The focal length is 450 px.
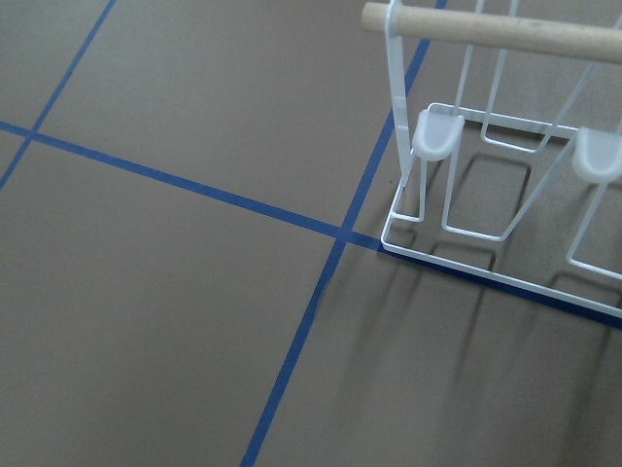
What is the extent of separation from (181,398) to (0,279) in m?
0.244

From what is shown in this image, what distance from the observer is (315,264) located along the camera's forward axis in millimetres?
371

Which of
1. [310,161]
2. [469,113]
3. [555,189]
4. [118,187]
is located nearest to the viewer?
[555,189]

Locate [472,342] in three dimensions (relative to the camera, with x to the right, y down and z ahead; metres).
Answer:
(0.114, 0.079, 0.319)

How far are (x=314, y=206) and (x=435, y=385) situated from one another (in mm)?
171

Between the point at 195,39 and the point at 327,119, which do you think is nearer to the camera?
the point at 327,119

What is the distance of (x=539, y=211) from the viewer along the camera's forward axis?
337 millimetres

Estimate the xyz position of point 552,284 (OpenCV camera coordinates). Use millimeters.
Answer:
(169, 37, 316)

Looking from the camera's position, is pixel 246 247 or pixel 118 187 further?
pixel 118 187

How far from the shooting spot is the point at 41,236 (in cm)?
45.7

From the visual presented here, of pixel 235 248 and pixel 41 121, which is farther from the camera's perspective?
pixel 41 121

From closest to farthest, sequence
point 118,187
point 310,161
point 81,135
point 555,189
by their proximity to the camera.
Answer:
1. point 555,189
2. point 310,161
3. point 118,187
4. point 81,135

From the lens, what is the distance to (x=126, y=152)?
46.7 cm

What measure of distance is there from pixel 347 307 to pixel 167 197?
207 mm

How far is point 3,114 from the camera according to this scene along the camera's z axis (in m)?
0.540

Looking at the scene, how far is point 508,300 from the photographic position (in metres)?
0.322

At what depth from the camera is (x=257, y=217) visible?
400 mm

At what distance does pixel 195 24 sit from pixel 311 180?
25.2cm

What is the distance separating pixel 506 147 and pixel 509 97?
5.1 centimetres

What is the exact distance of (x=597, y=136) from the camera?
188 millimetres

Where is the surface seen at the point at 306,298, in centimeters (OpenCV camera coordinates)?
(-0.4, 5.3, 36.2)

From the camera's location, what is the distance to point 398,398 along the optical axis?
12.57 inches

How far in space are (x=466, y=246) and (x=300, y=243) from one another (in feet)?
0.436
